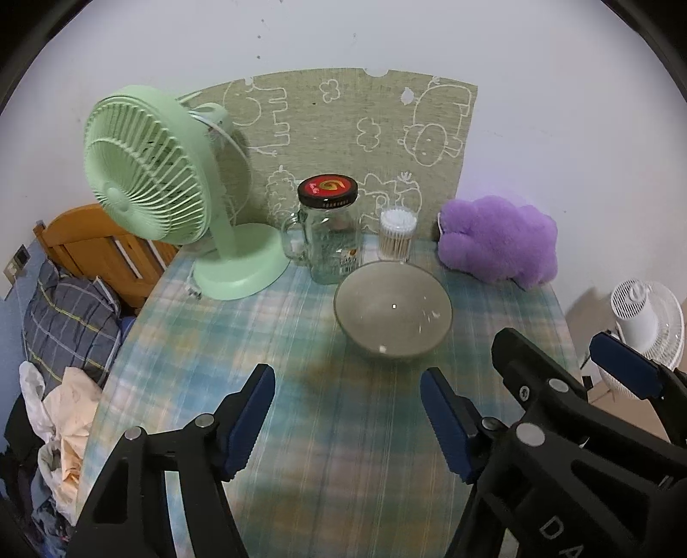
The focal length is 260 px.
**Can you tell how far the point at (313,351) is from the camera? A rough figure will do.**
Roughly 12 inches.

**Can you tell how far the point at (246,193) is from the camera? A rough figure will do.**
Roughly 17 inches.

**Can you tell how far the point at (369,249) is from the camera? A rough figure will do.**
Roughly 17 inches.

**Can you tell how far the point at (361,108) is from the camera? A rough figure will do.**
Roughly 12 inches.

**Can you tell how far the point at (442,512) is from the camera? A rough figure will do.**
Roughly 7 inches.

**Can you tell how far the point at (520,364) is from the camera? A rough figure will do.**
Roughly 3 inches.

